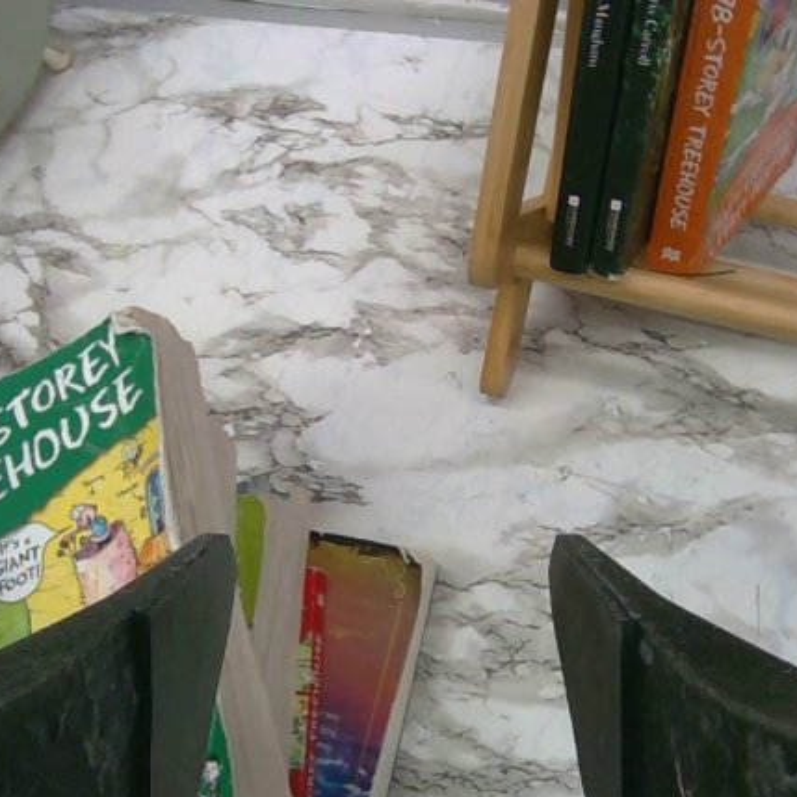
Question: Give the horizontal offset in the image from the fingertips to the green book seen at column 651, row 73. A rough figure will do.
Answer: 0.09 metres right

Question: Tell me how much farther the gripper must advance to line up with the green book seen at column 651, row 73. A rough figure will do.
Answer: 0.20 metres

